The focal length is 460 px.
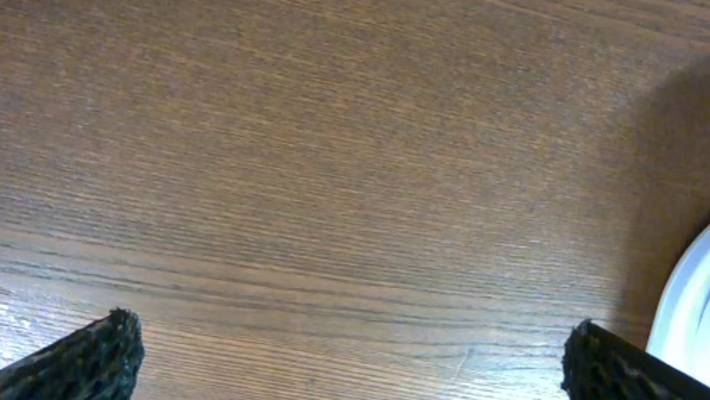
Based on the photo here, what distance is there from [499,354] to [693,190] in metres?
0.12

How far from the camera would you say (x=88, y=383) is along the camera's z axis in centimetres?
7.9

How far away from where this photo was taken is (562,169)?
21.2cm

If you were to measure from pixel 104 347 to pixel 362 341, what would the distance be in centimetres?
15.0

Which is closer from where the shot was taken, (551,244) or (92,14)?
(92,14)

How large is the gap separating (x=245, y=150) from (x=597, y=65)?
0.546 feet

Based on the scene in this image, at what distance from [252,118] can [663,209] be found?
0.658ft

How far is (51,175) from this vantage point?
199 millimetres

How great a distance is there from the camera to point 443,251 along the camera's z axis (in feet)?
0.70

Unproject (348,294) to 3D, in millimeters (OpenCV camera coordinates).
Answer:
(-3, 44, 215)

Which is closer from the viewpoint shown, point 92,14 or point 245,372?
point 92,14

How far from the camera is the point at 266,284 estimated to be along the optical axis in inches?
8.34

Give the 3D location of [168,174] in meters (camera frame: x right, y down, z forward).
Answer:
(-0.083, -0.012, 0.202)

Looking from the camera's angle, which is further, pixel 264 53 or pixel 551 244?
pixel 551 244

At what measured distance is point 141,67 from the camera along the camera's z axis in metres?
0.20

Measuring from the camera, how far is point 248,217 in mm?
207

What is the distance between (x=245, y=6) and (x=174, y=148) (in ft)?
0.23

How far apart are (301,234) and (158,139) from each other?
2.97 inches

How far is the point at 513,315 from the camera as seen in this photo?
22.1 centimetres

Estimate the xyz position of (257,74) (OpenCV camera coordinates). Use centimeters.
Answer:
(-4.3, -5.5, 19.8)

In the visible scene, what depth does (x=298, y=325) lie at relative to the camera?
216 mm
